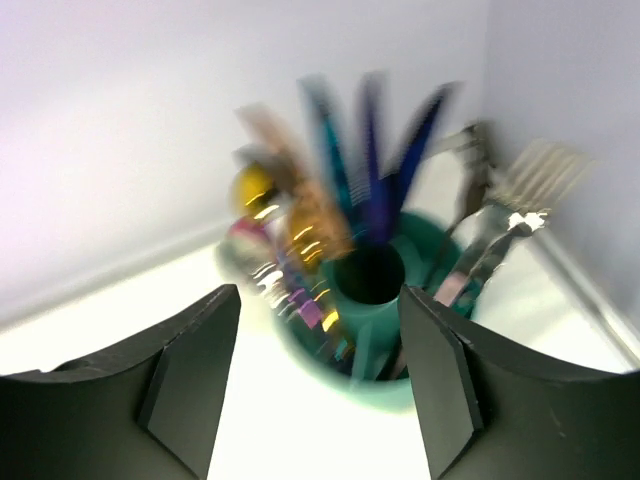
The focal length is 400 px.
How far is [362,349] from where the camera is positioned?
0.894 ft

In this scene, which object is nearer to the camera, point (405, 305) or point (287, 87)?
point (405, 305)

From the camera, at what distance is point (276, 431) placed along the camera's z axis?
0.337m

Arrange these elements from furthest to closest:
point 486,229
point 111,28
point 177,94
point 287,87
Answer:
point 287,87, point 177,94, point 111,28, point 486,229

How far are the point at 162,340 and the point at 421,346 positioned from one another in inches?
2.77

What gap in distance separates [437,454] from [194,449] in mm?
62

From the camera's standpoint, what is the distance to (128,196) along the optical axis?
1.407ft

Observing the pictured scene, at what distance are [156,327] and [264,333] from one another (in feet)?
0.979

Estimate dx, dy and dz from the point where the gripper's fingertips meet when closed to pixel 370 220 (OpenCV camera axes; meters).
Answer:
(0.036, -0.033, 0.112)

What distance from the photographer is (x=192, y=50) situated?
33.6 cm

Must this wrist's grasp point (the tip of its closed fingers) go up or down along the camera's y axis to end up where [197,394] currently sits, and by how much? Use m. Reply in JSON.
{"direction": "down", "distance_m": 0.020}

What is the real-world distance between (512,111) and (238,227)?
31.3cm

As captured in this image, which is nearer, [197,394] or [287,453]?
[197,394]

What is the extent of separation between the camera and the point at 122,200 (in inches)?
16.97

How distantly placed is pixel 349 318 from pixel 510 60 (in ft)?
1.006

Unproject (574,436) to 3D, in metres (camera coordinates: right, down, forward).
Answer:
(0.034, 0.026, 0.051)

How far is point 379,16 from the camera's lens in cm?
35.8

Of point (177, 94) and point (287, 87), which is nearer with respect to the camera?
point (177, 94)

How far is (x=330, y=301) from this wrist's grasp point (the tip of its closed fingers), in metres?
0.126

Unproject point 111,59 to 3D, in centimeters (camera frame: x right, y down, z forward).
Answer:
(-17.1, -14.9, 32.4)

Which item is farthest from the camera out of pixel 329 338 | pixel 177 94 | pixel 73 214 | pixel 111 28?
pixel 73 214

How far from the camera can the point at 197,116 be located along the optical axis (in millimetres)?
383

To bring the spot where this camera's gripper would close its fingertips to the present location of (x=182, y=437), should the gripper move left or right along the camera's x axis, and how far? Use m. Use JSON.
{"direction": "left", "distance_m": 0.032}

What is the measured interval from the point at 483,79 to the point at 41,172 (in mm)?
474

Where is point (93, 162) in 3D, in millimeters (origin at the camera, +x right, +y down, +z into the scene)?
(-222, -76, 388)

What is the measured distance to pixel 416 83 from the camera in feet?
1.382

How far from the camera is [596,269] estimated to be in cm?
36.4
